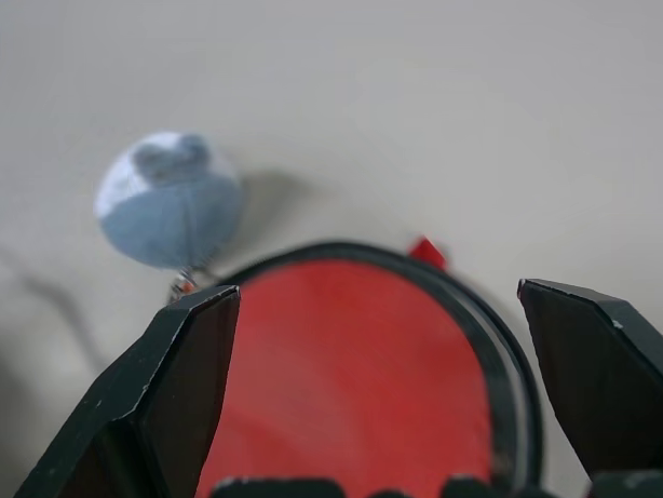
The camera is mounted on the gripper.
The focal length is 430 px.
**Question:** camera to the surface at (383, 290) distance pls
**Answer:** 8.9 in

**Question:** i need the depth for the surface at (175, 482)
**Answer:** 2.6 in

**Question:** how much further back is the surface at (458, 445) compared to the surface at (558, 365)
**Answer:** 3.9 in

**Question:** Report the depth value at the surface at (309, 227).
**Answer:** 10.5 in

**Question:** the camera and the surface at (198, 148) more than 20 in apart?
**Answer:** No

